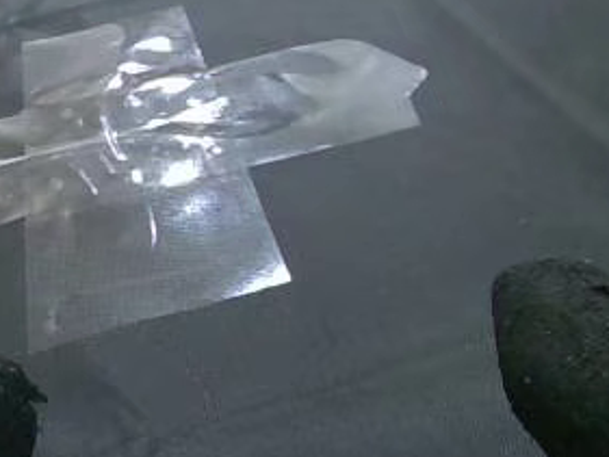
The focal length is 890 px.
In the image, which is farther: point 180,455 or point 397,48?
point 397,48

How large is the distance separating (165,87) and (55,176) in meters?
0.048

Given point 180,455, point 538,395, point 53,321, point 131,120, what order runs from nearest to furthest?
point 538,395 → point 180,455 → point 53,321 → point 131,120

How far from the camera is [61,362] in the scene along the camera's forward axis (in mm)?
178

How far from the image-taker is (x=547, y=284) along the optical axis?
9.5 cm

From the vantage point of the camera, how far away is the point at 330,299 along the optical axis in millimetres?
183

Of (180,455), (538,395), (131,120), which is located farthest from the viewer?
(131,120)

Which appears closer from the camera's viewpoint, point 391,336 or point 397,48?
point 391,336

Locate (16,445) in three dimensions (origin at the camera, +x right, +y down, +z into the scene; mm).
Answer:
(-31, 24, 92)

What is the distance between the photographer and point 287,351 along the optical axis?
17.3 centimetres

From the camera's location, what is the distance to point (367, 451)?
0.499 ft

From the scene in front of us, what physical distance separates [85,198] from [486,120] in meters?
0.103

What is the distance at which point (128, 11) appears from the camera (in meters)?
0.309

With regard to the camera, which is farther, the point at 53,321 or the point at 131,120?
the point at 131,120

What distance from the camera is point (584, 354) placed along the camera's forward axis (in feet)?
0.276

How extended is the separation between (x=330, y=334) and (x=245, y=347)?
17 mm

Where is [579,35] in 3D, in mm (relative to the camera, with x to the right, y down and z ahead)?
(75, -52, 254)

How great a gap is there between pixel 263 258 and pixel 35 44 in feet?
0.483

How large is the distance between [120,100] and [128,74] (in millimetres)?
15

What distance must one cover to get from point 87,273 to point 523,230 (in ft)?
0.316

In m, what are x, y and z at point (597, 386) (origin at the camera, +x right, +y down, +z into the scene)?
(0.026, 0.014, 0.081)

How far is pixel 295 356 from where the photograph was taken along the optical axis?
6.76 inches

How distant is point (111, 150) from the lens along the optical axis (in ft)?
0.782
